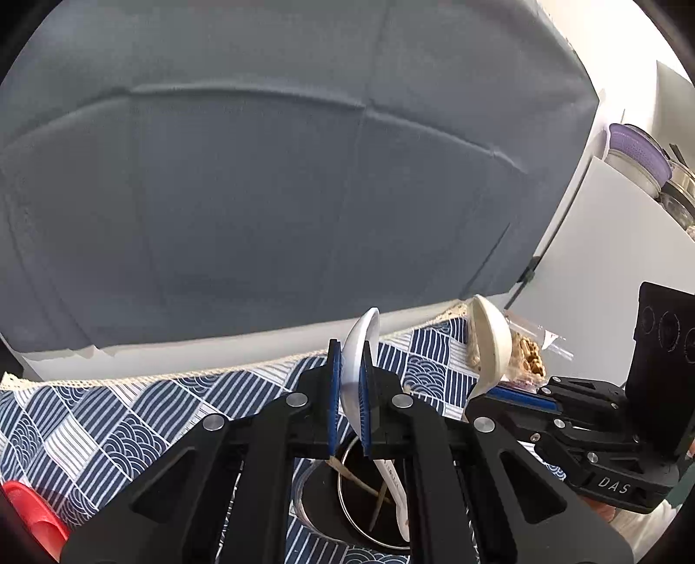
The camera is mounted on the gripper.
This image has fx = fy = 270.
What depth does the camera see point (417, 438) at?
It's roughly 2.4 inches from the lens.

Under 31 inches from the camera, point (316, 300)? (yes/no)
Yes

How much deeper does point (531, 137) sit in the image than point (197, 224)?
About 3.3 inches.

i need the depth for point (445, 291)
Somewhere near 19.9 inches.

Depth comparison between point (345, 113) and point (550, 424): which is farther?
I think point (345, 113).

